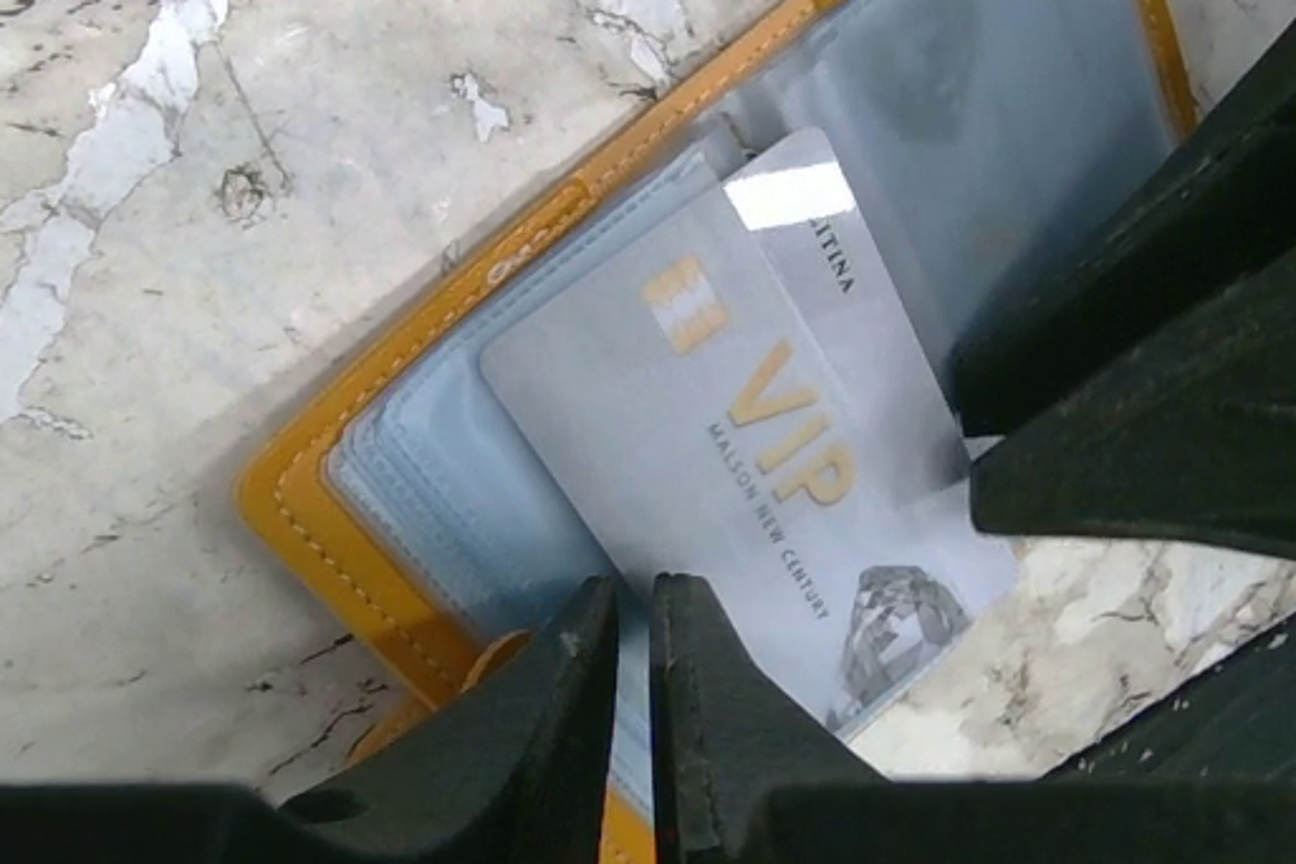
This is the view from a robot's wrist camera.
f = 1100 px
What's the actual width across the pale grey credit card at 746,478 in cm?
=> Around 5.4 cm
